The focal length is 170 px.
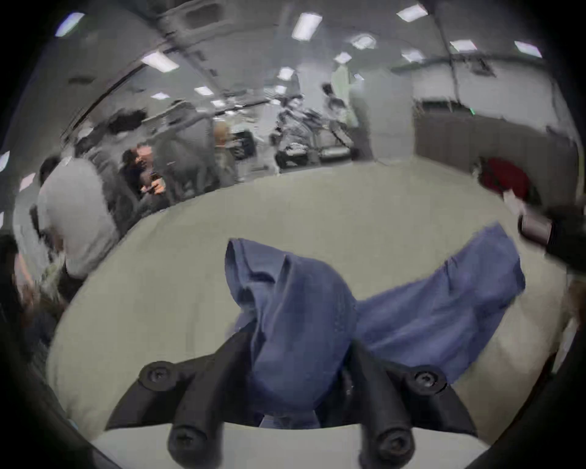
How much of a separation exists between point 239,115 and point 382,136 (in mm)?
6072

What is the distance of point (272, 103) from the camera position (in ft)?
18.908

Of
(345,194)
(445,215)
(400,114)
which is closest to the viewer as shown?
(445,215)

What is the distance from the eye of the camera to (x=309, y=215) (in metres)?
0.444

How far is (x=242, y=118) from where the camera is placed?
5.965 meters

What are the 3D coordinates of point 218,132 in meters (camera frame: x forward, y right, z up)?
(1.450, -0.753, 1.029)

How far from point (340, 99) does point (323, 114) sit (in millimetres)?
383

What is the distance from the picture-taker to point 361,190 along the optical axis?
1.767ft

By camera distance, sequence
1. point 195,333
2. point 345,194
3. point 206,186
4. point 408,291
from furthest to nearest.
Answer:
point 206,186, point 345,194, point 195,333, point 408,291

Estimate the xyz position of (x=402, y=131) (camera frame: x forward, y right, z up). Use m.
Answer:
(2.360, 1.949, 1.852)

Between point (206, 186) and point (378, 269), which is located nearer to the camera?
point (378, 269)

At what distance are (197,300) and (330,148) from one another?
301.2 centimetres

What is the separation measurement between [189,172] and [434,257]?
3.862ft

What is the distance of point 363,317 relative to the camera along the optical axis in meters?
0.153

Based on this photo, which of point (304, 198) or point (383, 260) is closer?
point (383, 260)

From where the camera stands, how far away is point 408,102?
2047 mm

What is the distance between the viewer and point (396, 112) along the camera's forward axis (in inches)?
86.23

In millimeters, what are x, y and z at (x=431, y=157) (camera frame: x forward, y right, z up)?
(787, 855, 480)

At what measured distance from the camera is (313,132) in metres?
3.273

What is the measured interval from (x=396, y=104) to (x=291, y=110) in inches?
78.76

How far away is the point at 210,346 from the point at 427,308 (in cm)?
27.0

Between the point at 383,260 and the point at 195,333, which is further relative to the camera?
the point at 383,260

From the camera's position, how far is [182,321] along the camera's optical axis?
219 mm
